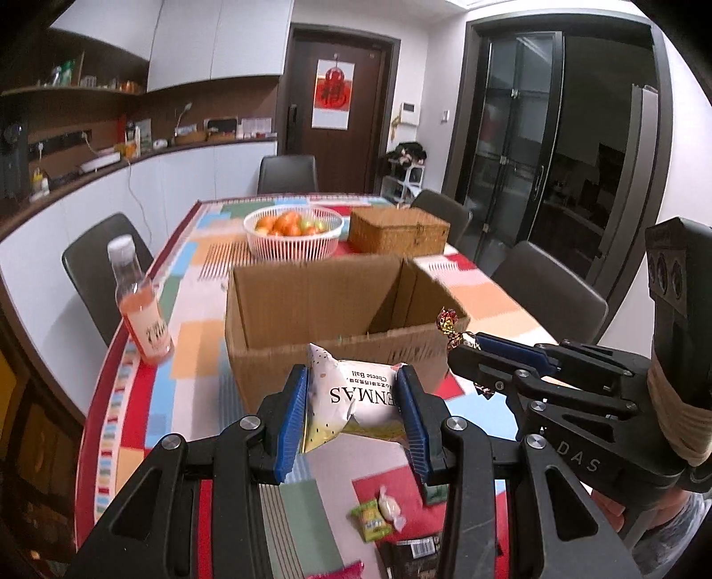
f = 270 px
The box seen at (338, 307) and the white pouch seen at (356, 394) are 10.7 inches apart.
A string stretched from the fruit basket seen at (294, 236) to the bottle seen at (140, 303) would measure 14.6 inches.
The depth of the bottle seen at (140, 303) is 11.1 inches.
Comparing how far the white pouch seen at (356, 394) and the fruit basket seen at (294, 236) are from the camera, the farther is the fruit basket.
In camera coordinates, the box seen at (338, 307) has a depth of 14.7 inches.
